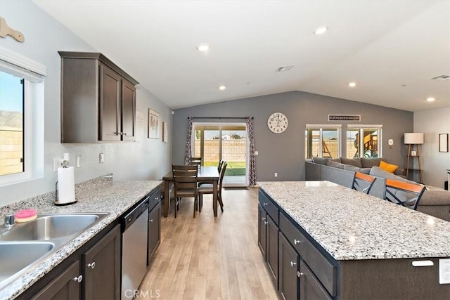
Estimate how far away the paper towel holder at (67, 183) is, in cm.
187.7
